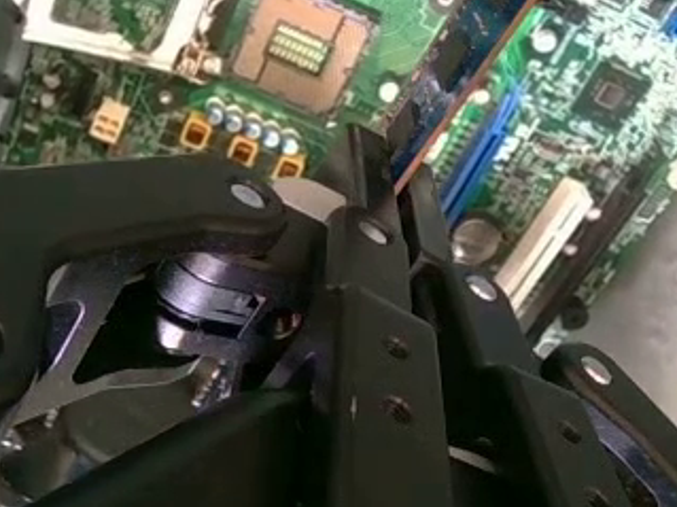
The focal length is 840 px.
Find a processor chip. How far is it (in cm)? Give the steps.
Pixel: (304, 41)
Edge pixels: (248, 22), (352, 70)
Span in pixels = sqrt((352 - 248)^2 + (70 - 22)^2) = 115 px
Real span: about 4.0 cm
Distance from the camera = focal length * real span / span in pixels = 840 * 4.0 / 115 = 29.2 cm
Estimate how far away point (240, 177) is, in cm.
12.0
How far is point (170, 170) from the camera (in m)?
0.110
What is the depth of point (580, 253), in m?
0.332
